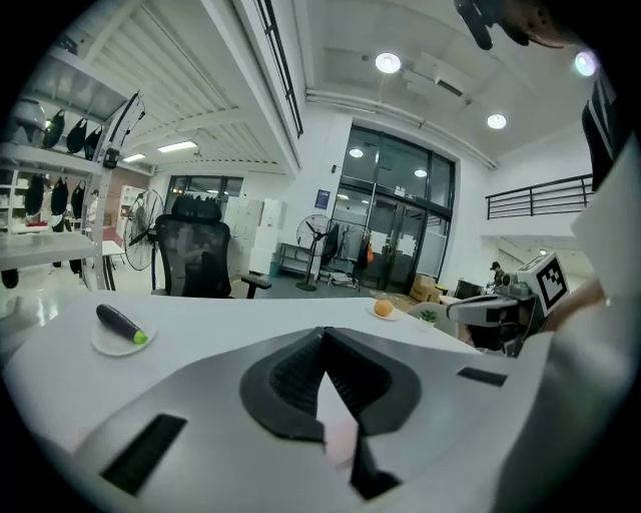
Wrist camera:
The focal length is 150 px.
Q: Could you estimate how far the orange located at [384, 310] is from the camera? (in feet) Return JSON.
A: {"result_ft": 1.8}
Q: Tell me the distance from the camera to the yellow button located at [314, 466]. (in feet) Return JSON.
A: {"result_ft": null}
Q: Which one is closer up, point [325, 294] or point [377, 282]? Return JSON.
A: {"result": "point [325, 294]"}
